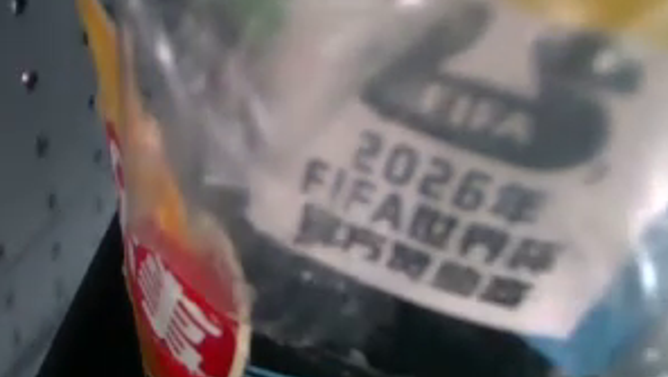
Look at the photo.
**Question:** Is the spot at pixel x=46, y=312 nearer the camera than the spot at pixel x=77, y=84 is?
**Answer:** nope

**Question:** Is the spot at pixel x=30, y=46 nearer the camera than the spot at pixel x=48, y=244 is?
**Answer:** yep

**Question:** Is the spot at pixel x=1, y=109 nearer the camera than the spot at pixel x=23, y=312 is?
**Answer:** yep

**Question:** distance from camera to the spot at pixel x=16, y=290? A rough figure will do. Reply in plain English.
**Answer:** Seen from the camera, the spot at pixel x=16, y=290 lies at a depth of 22 cm.

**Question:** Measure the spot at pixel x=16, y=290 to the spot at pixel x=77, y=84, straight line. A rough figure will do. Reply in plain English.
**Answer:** The distance of the spot at pixel x=16, y=290 from the spot at pixel x=77, y=84 is about 7 cm.

